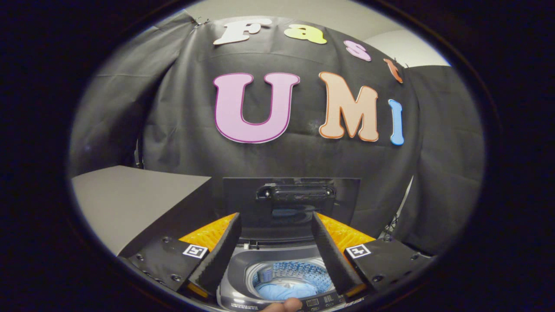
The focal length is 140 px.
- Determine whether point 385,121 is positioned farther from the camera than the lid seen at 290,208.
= yes
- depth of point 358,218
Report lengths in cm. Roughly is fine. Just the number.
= 57
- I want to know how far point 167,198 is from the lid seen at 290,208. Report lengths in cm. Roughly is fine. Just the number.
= 26
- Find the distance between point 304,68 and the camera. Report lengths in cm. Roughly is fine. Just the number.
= 42
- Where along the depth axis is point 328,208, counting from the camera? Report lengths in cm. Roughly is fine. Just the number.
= 32
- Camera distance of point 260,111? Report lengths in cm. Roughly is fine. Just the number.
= 43
